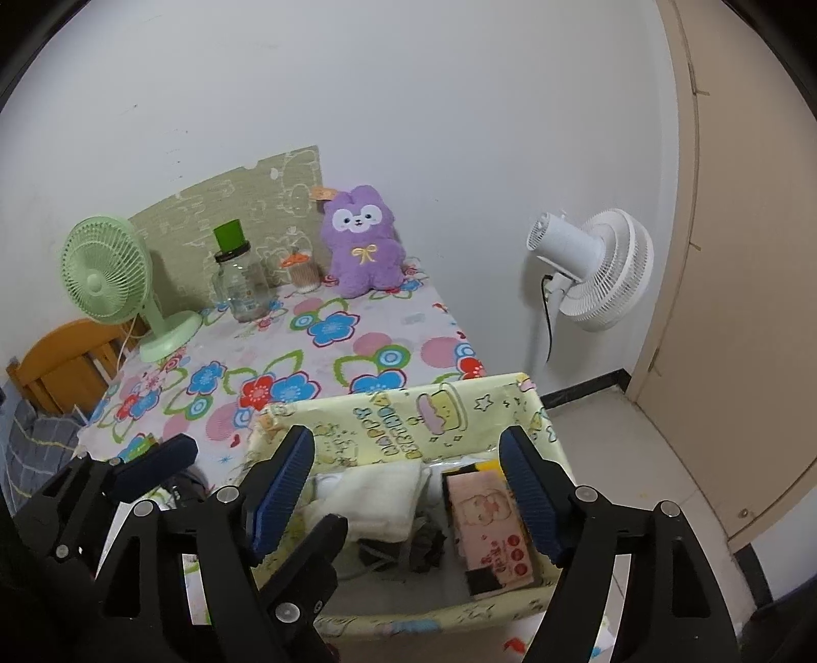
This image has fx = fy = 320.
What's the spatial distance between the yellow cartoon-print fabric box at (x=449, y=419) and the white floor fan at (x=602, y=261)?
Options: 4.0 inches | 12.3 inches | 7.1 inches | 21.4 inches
21.4 inches
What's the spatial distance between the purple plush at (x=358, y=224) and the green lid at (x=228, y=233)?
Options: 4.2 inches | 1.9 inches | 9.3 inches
9.3 inches
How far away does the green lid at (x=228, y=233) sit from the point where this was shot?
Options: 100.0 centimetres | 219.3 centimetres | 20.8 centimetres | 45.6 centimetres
45.6 centimetres
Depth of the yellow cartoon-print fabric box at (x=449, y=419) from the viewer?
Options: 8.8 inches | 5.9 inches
8.8 inches
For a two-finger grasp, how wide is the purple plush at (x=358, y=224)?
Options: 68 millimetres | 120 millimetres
120 millimetres
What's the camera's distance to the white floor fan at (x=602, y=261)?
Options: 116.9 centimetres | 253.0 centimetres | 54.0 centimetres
54.0 centimetres
